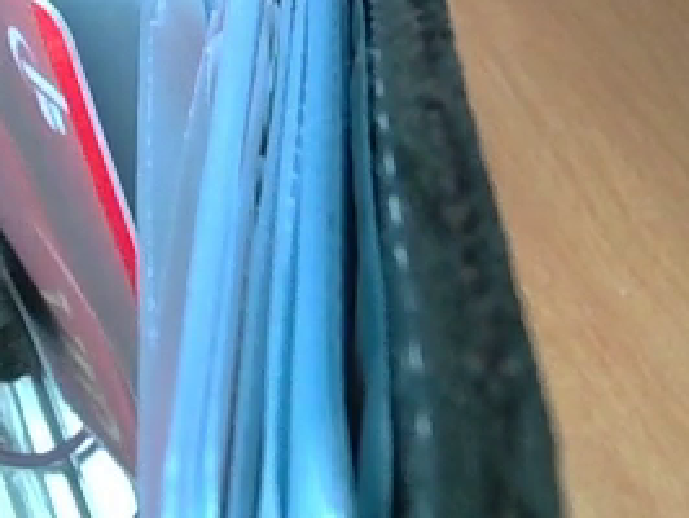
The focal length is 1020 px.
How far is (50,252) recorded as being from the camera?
13.3cm

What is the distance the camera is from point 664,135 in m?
0.523

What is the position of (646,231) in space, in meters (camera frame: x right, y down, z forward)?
(0.149, -0.014, 0.511)

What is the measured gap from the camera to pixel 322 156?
0.237 feet

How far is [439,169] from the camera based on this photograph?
0.069 meters

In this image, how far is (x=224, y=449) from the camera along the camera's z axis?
64mm

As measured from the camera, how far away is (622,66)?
1.766ft

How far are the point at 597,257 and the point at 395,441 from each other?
467mm

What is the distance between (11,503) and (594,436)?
0.291 meters

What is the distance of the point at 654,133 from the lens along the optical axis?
525 mm

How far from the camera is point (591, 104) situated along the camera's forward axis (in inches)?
21.08

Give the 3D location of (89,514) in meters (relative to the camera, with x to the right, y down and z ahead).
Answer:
(-0.127, 0.125, 0.527)

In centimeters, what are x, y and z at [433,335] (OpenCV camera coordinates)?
(0.5, 0.4, 6.3)

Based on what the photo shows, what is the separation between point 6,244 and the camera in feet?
0.476
